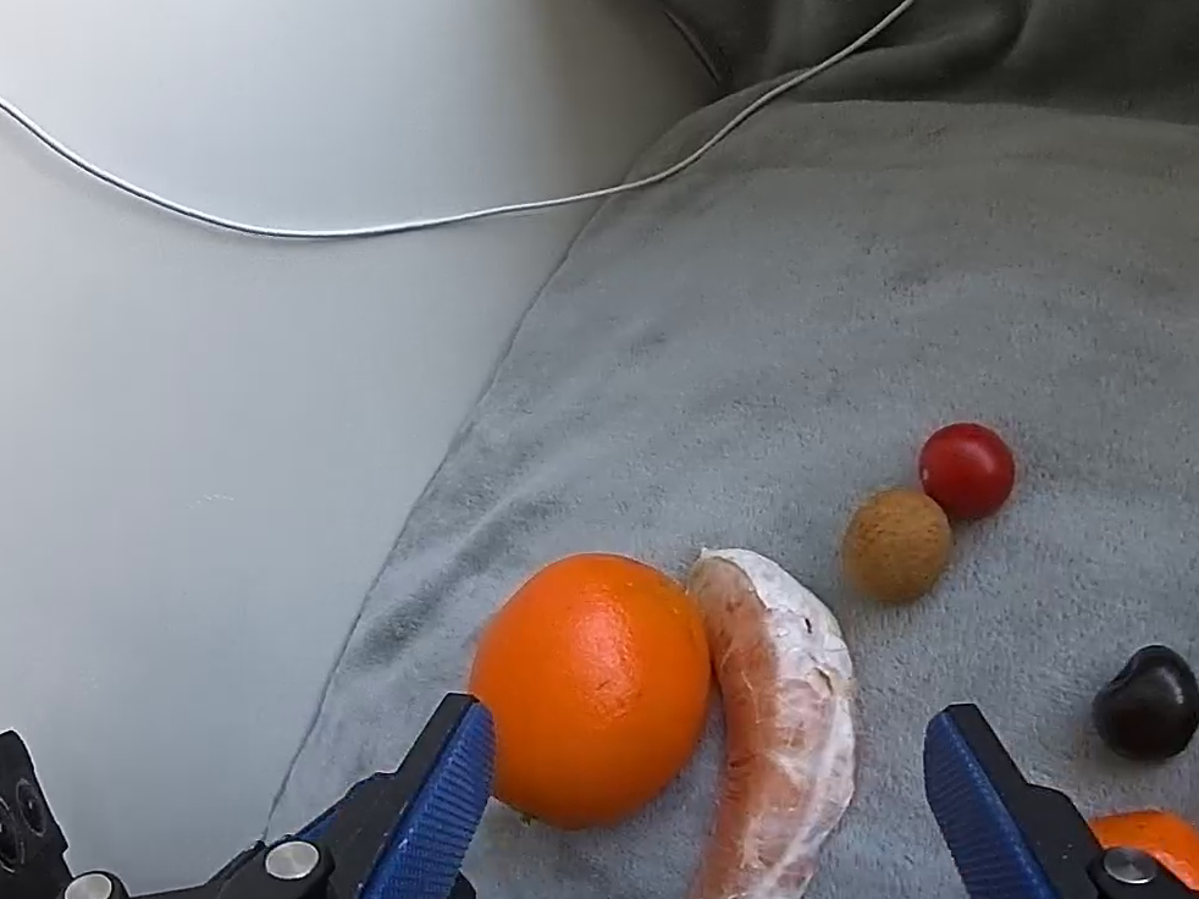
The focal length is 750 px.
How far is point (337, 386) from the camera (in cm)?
29.9
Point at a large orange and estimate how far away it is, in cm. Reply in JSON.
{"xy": [591, 669], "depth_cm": 17.9}
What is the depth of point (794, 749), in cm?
16.9
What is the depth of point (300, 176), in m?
0.26
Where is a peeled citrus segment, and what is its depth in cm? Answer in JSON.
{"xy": [782, 658], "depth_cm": 18.0}
